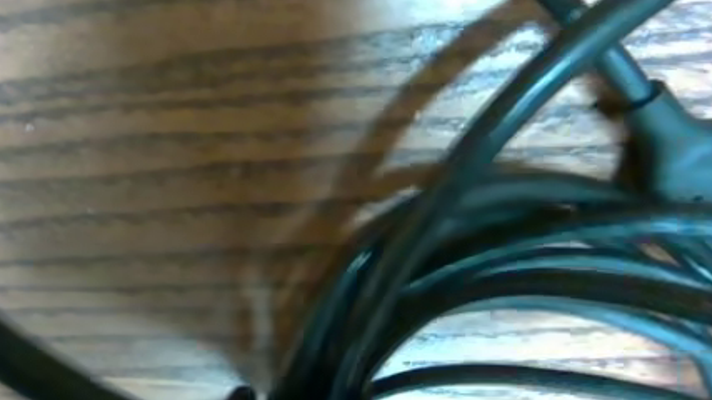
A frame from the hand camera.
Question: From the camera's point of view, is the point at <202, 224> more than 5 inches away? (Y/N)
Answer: N

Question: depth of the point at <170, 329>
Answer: 3.8 inches

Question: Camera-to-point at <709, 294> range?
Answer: 3.3 inches

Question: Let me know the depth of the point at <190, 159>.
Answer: 3.4 inches

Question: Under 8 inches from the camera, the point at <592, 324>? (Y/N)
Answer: Y

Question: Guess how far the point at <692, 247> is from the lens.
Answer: 3.6 inches

